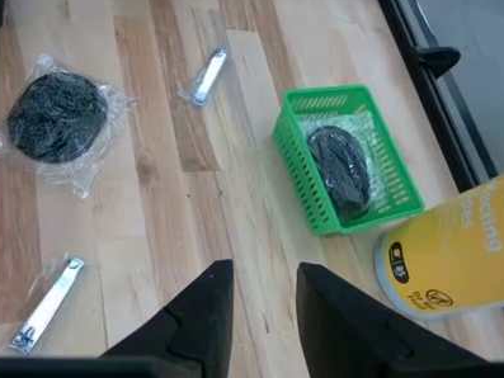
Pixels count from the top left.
<question>Would the NumPy slice img[:, :img.shape[1] // 2] include the dark grey puck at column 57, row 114? Return JSON.</question>
<answer>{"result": "yes"}</answer>
<question>If I poke the dark grey puck on its left side, will it slide toward the centre of the photo? Return JSON.</question>
<answer>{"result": "yes"}</answer>
